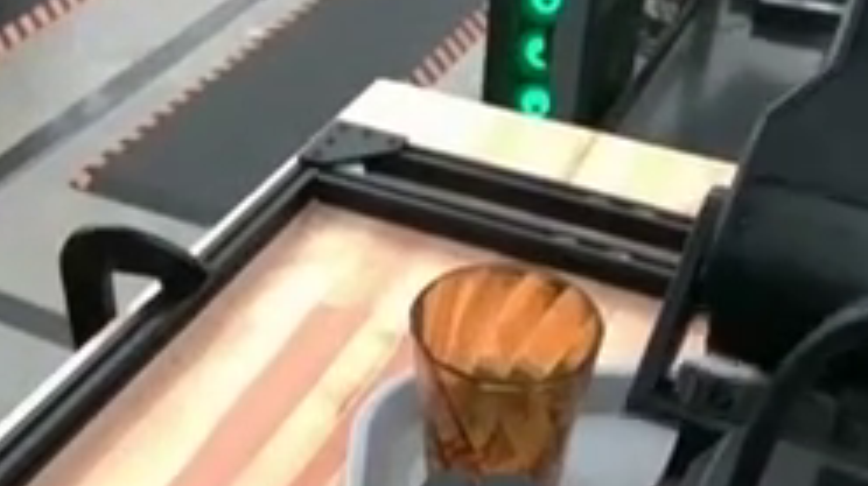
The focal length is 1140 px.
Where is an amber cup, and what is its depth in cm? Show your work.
Position in the image: (509, 326)
Endpoints: (417, 357), (586, 387)
Size in the image = √((586 − 417)² + (387 − 357)²) = 172 px
Physical size ≈ 7.9 cm
Depth = focal length × physical size / size in the image = 1140 × 7.9 / 172 = 52.4 cm
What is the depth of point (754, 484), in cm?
25.7
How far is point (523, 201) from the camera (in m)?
0.80
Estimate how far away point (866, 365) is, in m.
0.29
